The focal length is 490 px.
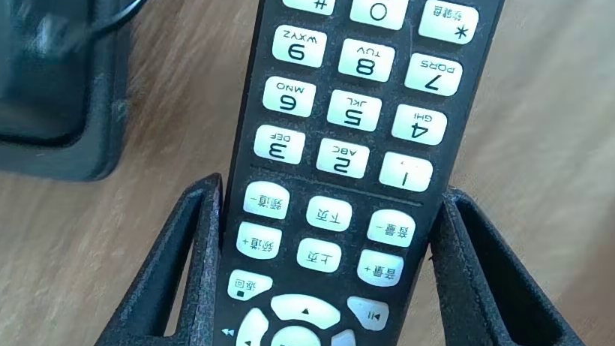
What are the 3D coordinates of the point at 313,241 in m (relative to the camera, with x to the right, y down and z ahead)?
(0.001, 0.016, 0.115)

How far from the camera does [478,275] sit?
0.09 metres

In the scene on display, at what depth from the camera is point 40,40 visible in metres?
0.14

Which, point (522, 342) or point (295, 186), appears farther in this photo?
point (295, 186)

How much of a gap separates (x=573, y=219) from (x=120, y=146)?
0.17 m

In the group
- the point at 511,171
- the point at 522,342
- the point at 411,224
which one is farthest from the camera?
the point at 511,171

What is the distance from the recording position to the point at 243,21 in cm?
16.9

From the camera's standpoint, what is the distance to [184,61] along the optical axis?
0.565ft

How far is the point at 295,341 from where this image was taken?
0.388ft

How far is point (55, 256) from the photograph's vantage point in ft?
0.60

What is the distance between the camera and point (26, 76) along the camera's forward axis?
13.7cm

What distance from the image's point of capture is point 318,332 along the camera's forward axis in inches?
4.63

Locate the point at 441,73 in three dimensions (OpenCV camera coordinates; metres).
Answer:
(0.028, -0.021, 0.106)

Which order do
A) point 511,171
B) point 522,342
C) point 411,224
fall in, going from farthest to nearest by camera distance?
point 511,171 → point 411,224 → point 522,342

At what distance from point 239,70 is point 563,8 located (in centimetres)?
10.5

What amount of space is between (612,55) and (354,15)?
0.330 ft

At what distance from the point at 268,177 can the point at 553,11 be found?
10.8cm

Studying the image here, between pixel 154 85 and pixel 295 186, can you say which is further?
pixel 154 85

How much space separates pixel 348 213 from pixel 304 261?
1.6 cm

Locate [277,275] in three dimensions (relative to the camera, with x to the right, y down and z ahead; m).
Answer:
(-0.008, 0.025, 0.117)

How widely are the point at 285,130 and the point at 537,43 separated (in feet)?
0.31

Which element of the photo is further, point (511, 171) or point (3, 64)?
point (511, 171)

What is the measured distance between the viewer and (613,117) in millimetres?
167
